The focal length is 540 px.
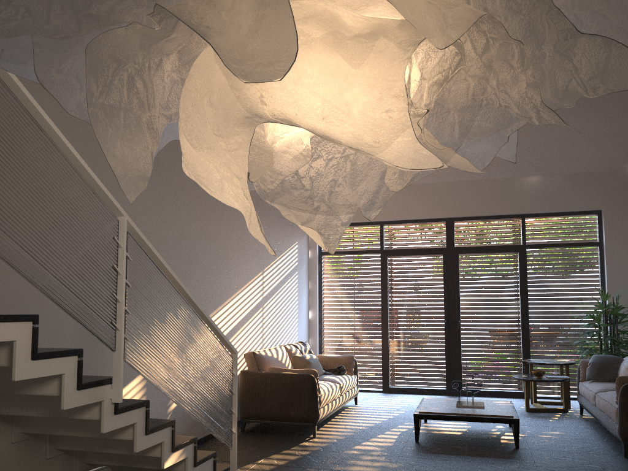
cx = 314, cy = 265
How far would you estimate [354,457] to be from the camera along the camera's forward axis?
509 centimetres

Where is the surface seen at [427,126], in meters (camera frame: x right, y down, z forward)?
(0.22, -0.27, 1.06)

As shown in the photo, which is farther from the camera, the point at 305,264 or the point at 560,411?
the point at 305,264

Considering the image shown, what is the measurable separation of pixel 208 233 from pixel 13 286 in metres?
2.67

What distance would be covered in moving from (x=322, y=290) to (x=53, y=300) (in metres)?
7.24

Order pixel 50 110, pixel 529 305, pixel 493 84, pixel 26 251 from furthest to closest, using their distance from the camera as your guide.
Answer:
pixel 529 305 > pixel 50 110 > pixel 26 251 > pixel 493 84

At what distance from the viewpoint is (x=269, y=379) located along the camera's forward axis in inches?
238

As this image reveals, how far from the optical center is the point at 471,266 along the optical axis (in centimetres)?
894

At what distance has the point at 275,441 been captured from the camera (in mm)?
5722

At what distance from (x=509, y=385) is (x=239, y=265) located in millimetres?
4865

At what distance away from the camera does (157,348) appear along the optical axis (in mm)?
3228

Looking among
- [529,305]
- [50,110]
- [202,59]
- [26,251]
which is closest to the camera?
[202,59]

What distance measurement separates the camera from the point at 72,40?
76 centimetres

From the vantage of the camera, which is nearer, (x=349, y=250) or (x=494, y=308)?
(x=494, y=308)

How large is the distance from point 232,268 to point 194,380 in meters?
2.96

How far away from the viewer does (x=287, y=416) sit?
5956 millimetres

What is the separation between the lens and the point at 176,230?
5.30m

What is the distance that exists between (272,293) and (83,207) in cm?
520

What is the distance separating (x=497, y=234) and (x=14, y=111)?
7856 mm

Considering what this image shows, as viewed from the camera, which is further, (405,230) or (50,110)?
(405,230)

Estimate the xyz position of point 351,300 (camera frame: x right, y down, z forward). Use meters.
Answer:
(0.65, 0.61, 9.47)

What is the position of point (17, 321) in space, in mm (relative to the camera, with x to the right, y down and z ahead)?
(-1256, 236, 2300)

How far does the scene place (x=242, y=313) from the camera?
22.1 ft
